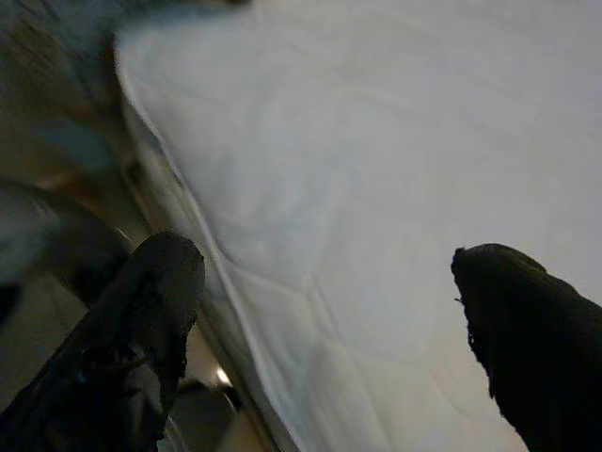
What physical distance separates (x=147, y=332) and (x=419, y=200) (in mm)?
285

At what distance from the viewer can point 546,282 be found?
0.076 m

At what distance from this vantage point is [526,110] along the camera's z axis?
39.0cm

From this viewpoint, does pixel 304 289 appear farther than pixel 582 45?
No

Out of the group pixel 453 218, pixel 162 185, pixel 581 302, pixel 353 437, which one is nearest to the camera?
pixel 581 302

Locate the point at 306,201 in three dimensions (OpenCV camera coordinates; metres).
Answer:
(0.006, -0.019, 0.310)

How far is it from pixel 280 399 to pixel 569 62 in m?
0.477

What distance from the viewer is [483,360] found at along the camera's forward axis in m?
0.089

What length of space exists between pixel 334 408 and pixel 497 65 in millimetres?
382

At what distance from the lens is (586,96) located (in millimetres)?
418

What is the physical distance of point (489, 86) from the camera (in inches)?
15.50

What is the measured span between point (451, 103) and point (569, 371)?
0.358 m

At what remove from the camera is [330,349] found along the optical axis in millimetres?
279

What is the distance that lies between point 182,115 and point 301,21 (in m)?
0.154

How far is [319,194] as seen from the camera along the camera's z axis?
312 millimetres

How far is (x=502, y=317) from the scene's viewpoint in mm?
81

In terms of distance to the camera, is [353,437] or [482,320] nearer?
[482,320]

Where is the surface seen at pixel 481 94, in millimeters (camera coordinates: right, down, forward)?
(186, -133, 386)

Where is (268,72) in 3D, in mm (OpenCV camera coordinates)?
(-27, -139, 346)

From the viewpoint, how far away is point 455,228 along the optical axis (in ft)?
1.041

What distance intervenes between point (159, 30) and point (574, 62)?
1.487 feet

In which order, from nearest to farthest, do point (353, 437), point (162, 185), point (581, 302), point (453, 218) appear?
point (581, 302), point (353, 437), point (453, 218), point (162, 185)
